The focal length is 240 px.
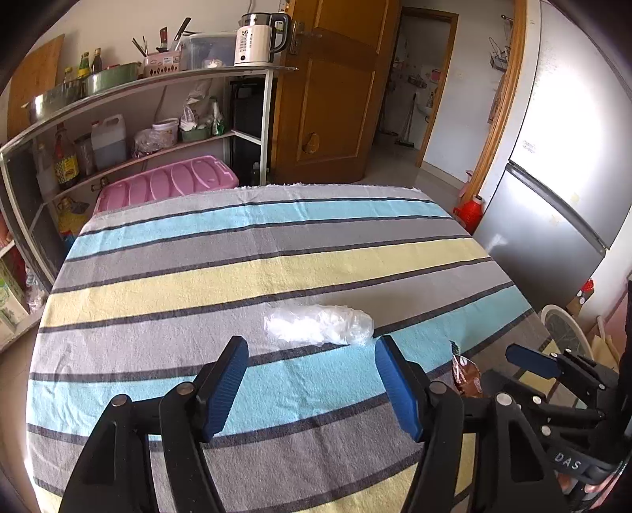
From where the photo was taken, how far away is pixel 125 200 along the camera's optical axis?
2.019 feet

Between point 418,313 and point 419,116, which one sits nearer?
point 418,313

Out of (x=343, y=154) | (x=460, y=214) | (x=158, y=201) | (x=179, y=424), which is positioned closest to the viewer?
(x=179, y=424)

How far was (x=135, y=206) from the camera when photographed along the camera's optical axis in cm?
26.7

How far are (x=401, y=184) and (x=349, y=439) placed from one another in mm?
1981

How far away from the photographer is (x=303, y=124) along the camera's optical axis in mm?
1040

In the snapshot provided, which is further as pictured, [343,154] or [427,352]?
[343,154]

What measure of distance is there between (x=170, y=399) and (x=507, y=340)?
0.952ft

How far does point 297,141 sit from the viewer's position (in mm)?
1092

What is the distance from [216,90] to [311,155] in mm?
638

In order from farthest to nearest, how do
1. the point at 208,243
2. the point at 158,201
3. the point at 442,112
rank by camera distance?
the point at 442,112
the point at 158,201
the point at 208,243

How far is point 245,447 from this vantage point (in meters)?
0.116

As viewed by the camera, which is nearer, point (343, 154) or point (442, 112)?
point (343, 154)

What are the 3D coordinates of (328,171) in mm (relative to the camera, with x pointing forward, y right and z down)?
(1386, 90, -637)

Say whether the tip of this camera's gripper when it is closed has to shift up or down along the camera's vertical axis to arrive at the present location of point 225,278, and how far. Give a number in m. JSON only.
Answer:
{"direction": "up", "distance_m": 0.033}

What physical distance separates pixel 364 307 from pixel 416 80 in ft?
12.861

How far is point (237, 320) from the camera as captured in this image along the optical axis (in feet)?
0.590

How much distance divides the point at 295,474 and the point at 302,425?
0.109ft

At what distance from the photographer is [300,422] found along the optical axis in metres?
0.133

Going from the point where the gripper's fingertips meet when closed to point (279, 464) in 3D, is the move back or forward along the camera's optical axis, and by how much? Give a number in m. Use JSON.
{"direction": "back", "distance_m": 0.019}

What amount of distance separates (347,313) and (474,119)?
2583 mm

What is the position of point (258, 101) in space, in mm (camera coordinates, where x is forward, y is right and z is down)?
(882, -249, -802)

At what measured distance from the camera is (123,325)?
0.154 m

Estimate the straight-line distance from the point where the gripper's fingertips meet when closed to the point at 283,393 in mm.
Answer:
49

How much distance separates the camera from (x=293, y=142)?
1.085m

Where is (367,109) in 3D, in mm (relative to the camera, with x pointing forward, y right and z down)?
(1232, 341, -1040)

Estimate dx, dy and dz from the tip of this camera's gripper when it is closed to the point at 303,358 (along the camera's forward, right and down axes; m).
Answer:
(0.036, -0.007, 0.024)
